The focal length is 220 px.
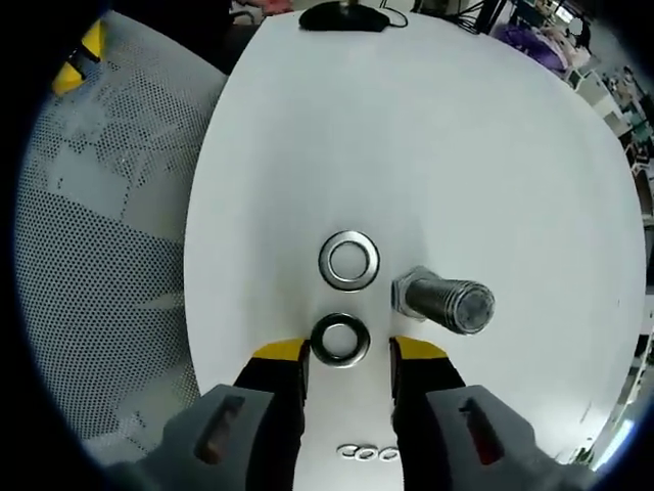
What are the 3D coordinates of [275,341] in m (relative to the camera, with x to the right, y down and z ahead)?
(-0.042, 0.063, 0.128)

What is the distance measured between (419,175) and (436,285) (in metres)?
0.086

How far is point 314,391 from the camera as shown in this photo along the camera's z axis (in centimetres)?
12.3

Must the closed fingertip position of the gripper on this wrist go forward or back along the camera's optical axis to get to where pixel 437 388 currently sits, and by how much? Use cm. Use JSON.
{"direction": "back", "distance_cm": 6.7}

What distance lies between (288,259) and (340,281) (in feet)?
0.118

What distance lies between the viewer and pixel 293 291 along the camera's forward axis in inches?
5.20

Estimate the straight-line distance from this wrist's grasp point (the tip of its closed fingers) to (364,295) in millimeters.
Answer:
25

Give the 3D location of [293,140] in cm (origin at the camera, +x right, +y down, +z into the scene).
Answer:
(-3.4, -7.8, 14.6)

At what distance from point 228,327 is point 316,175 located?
123 mm

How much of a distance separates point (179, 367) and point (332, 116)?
0.262 m

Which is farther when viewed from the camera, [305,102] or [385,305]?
[305,102]

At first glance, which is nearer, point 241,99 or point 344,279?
point 344,279

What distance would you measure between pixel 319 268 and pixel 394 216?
59mm

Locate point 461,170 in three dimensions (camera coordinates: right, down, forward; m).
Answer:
(0.093, -0.057, 0.139)

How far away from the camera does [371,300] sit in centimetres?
13.0

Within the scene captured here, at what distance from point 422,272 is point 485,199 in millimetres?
80

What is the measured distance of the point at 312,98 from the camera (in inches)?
5.95

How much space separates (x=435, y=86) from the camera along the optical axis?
0.151m

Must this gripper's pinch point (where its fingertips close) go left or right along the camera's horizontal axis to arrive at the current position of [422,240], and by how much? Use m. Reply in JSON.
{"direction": "right", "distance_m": 0.043}

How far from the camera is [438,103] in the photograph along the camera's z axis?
148 millimetres

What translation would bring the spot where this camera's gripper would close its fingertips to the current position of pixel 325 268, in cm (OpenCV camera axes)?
(-2.0, -4.1, 0.4)

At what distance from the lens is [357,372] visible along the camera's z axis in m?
0.124

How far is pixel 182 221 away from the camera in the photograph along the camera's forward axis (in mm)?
162

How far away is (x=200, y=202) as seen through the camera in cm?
14.3
